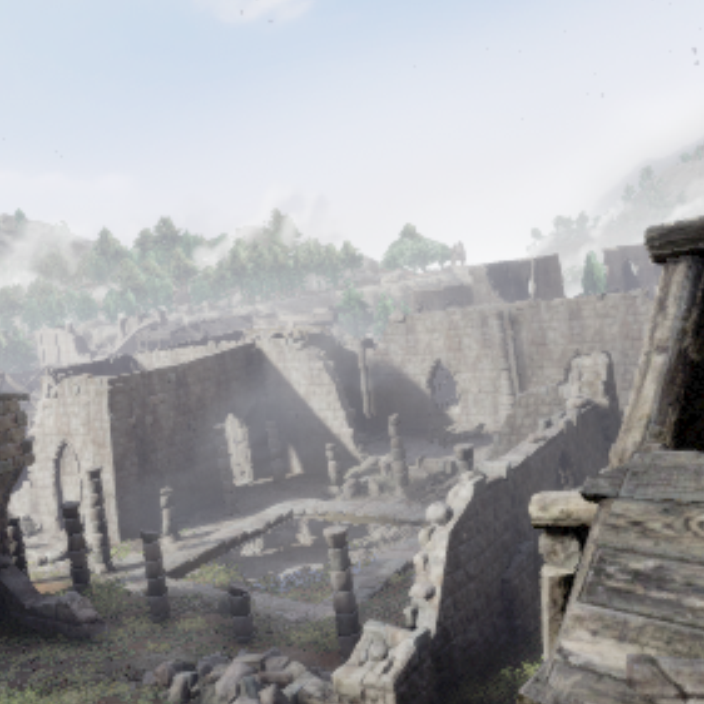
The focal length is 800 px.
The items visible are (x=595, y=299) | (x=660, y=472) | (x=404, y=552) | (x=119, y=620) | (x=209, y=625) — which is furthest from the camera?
(x=595, y=299)

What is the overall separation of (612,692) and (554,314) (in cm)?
3932

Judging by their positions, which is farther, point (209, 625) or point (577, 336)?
point (577, 336)

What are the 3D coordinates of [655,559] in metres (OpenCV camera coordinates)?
(2.09, 1.40, 5.89)

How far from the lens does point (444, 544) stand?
18.2 m

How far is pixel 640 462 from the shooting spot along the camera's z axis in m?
6.55

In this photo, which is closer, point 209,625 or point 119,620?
point 209,625

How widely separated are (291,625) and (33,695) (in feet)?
28.5

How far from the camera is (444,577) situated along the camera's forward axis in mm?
17957

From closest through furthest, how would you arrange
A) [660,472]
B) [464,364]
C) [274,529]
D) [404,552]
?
[660,472] < [404,552] < [274,529] < [464,364]

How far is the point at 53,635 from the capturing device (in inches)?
874

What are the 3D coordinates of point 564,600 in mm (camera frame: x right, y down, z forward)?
(2566, 2948, 10375)

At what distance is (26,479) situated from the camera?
42.1m

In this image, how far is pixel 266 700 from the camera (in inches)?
673

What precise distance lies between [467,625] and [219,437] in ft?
64.6

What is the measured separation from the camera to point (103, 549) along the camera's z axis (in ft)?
101

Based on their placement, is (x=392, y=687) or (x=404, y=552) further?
(x=404, y=552)

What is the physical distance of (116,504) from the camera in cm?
3470

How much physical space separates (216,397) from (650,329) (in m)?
33.9

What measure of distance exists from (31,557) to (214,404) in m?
10.6

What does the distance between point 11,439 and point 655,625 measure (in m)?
22.0

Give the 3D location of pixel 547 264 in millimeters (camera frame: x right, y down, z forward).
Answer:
(17867, -8408, 74333)

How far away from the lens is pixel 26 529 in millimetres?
37606
